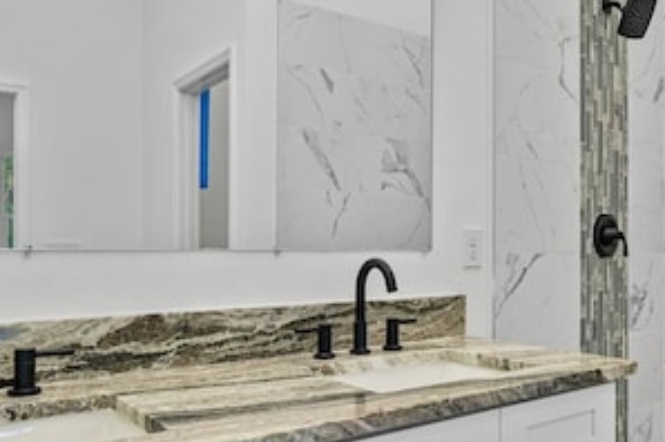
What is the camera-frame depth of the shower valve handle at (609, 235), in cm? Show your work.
Edges: (609, 213), (609, 259)
Real size parallel to the image plane ≈ 15.4 cm
Size in the image = 259 − 213 = 46 px
Focal length ≈ 710 px
Distance from the camera = focal length × real size / size in the image = 710 × 15.4 / 46 = 237.7 cm
